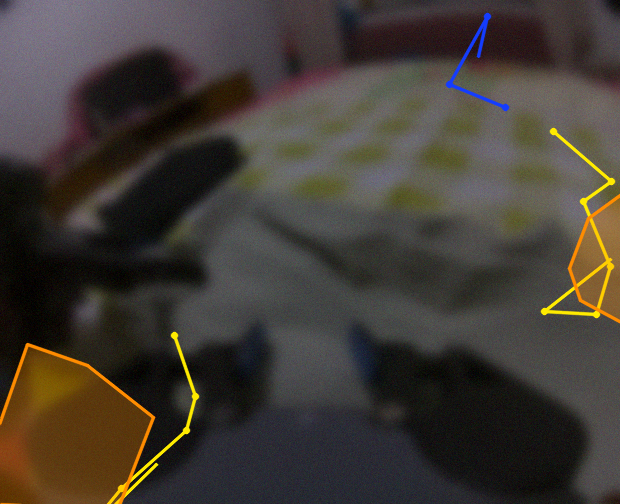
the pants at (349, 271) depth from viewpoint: 17 centimetres
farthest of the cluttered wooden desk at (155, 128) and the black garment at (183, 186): The cluttered wooden desk
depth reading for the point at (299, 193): 30 centimetres
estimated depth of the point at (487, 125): 32 centimetres
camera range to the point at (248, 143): 48 centimetres
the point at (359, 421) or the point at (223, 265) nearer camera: The point at (359, 421)
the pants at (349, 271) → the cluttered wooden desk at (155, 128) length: 145 centimetres
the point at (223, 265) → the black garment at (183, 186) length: 23 centimetres
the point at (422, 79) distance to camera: 60 centimetres
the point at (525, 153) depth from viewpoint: 24 centimetres
